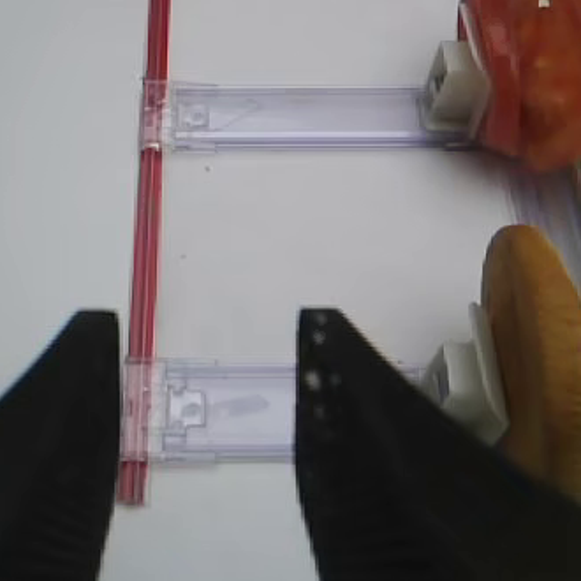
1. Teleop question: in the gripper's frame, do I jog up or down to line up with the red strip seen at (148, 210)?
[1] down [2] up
1
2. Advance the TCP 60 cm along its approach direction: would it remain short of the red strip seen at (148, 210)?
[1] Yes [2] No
2
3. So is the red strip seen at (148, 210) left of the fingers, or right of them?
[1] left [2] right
1
